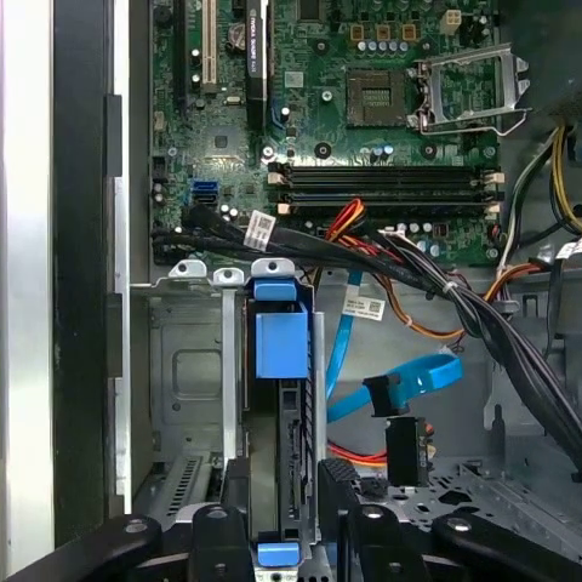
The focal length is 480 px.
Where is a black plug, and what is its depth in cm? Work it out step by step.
Position in the image: (404, 444)
Edge pixels: (387, 451), (428, 451)
Size in pixels = 428 - 387 = 41 px
Real size ≈ 1.5 cm
Depth = focal length · real size / size in pixels = 480 · 1.5 / 41 = 17.6 cm
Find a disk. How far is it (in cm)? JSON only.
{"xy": [278, 344], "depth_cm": 19.4}
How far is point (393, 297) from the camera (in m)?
0.32
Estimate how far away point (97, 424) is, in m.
0.17
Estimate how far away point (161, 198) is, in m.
0.33
